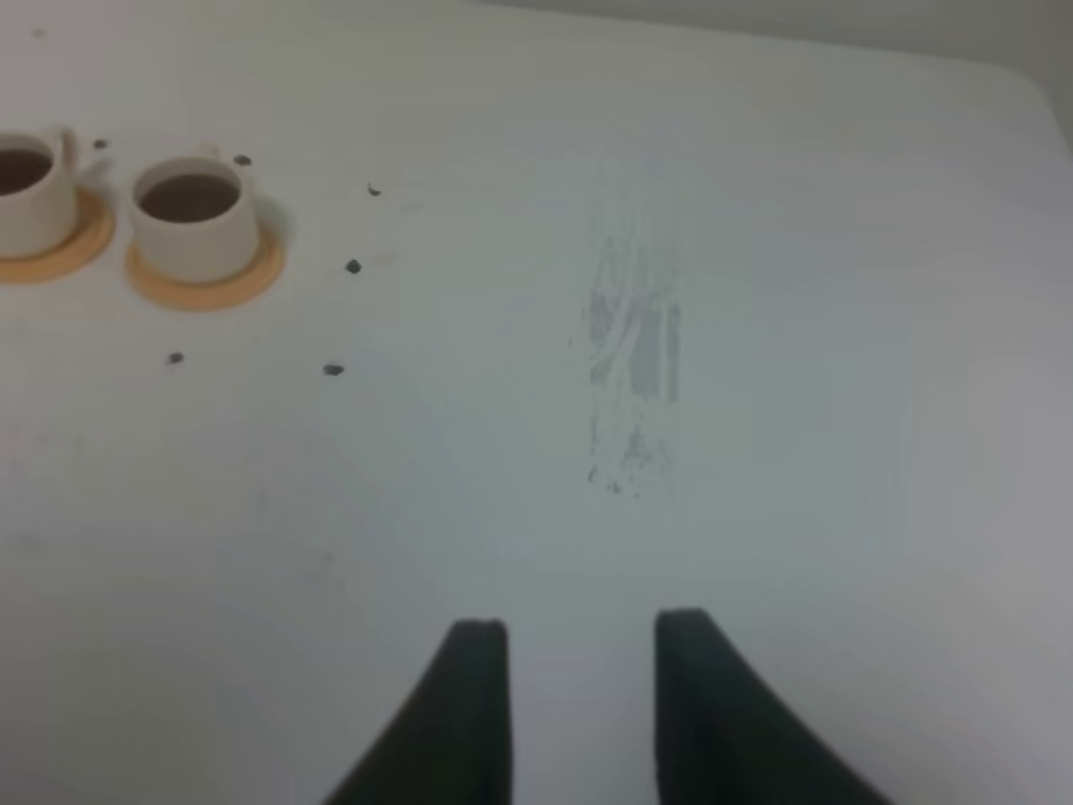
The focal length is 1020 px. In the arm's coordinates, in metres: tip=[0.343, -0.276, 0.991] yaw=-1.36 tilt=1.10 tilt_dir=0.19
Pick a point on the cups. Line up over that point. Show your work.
Cups: at (190, 215)
Spot straight below the gripper: below the picture
Gap right in the picture: about -0.153 m
Gap up in the picture: about 0.344 m
Picture right, in the arm's axes = (cos(yaw), sin(yaw)) = (cos(-1.36), sin(-1.36)) = (0.209, -0.978)
Picture up, in the arm's axes = (-sin(yaw), cos(yaw)) = (0.978, 0.209)
Move = gap right * picture right + gap up * picture up = -0.153 * (0.209, -0.978) + 0.344 * (0.978, 0.209) = (0.304, 0.222) m
New position = tip + move = (0.343, -0.276) + (0.304, 0.222) = (0.647, -0.054) m
Distance to move = sqrt(0.304^2 + 0.222^2) = 0.376 m
Lined up before the move (within 0.02 m)? 0.376 >= 0.02, so no
